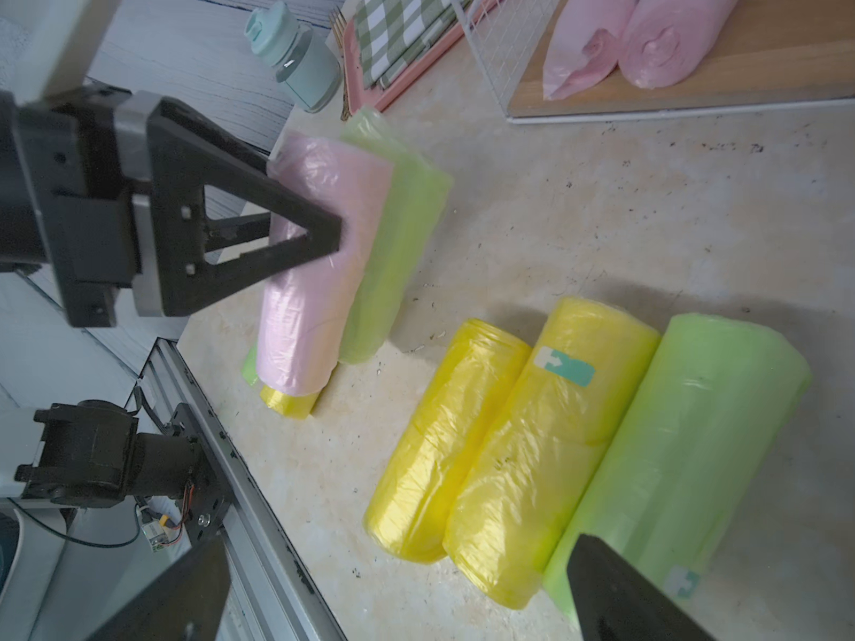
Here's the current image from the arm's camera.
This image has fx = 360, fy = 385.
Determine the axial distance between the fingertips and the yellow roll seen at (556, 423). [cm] 6.7
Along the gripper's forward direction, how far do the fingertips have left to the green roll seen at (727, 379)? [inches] 2.0
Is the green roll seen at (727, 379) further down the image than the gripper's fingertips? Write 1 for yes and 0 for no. 0
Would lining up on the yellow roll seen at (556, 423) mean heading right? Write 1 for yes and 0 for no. 1
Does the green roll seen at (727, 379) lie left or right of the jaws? right
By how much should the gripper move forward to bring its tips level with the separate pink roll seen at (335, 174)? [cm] 10.5
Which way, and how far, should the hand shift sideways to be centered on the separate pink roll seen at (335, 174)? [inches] 1.2 left
